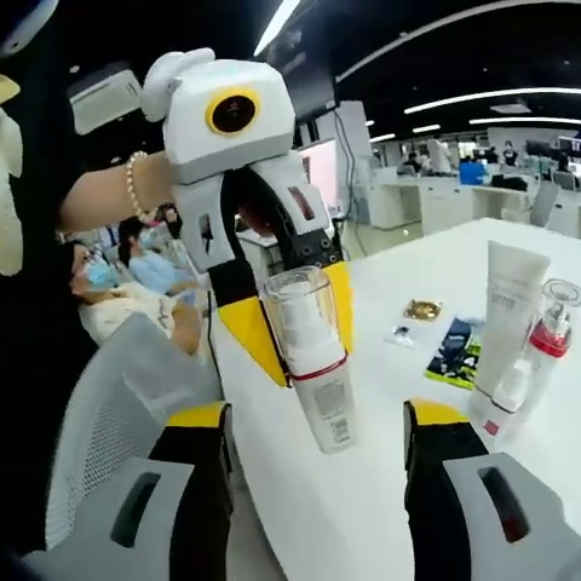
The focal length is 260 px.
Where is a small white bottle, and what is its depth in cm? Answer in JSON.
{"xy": [299, 301], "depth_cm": 10.1}
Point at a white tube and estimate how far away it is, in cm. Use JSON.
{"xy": [517, 269], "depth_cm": 15.9}
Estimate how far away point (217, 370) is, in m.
0.421
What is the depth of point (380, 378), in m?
0.325
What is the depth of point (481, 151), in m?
3.918
